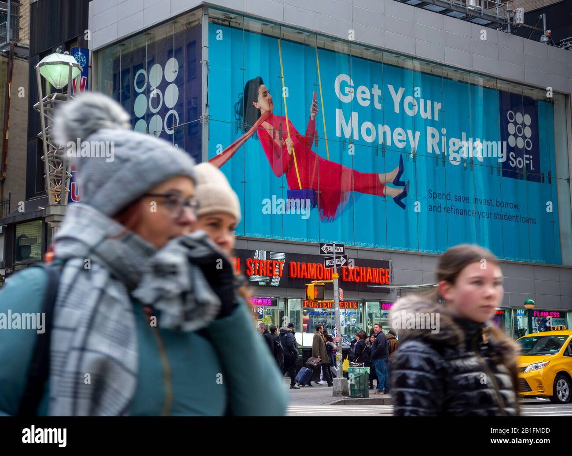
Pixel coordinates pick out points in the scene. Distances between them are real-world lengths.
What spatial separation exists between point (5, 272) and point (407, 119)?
18842mm

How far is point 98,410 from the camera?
1.66 meters

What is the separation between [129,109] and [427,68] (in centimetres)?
1347

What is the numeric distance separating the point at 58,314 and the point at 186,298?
26 centimetres

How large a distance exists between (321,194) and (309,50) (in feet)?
18.8

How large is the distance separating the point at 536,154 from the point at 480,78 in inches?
197

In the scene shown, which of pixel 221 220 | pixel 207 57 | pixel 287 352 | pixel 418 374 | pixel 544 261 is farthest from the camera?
pixel 544 261

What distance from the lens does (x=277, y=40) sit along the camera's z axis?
31109mm

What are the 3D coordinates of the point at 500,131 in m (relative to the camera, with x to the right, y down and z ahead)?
(10.02, -4.52, 37.56)

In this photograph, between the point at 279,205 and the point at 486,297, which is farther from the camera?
the point at 279,205

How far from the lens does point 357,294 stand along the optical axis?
32594 millimetres

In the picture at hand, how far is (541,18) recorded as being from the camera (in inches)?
1784

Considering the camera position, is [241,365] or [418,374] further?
[418,374]

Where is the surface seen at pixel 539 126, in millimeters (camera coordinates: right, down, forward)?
(12535, -5001, 39719)

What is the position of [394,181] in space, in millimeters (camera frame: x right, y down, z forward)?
(4588, -1954, 34000)

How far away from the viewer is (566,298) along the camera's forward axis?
130 ft

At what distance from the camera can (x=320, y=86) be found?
1260 inches

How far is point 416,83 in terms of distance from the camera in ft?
116

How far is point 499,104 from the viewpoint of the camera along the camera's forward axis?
3797 centimetres

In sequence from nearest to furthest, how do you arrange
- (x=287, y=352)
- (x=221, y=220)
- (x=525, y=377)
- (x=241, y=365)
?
(x=241, y=365)
(x=221, y=220)
(x=525, y=377)
(x=287, y=352)

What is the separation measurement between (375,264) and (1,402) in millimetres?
31456

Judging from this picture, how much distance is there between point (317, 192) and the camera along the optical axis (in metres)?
31.4

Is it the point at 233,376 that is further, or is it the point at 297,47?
the point at 297,47
